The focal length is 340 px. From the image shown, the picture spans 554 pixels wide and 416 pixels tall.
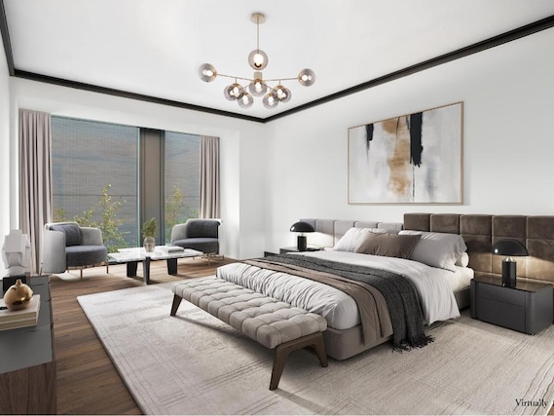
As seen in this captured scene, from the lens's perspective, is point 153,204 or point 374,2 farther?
point 153,204

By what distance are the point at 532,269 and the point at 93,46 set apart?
521 centimetres

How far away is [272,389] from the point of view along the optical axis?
7.07 feet

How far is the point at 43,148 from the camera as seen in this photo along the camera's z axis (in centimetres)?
565

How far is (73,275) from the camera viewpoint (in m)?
5.50

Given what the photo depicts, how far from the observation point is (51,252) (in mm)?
4990

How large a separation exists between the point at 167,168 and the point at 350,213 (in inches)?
156

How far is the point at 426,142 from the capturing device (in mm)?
4275

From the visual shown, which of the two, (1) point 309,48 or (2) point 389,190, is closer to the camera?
(1) point 309,48

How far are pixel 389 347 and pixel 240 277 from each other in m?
1.51

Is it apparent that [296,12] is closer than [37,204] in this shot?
Yes

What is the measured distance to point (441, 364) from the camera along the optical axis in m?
2.44

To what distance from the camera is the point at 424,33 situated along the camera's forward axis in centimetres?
355

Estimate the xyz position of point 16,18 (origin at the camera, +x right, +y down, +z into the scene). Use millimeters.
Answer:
(-2516, -1823, 3355)

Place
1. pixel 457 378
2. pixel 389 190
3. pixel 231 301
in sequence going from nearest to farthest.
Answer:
pixel 457 378 < pixel 231 301 < pixel 389 190

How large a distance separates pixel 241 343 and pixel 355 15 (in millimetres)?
3119

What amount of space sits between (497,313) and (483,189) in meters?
1.36

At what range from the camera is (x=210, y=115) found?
645cm

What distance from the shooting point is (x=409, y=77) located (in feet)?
14.8

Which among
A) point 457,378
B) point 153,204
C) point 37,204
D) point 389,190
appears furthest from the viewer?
point 153,204

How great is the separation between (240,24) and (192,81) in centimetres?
180

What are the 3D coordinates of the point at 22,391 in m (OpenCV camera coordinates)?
(-1.04, 0.75, 1.42)

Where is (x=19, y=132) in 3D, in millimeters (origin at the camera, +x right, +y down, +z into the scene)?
(-4014, -1187, 5431)
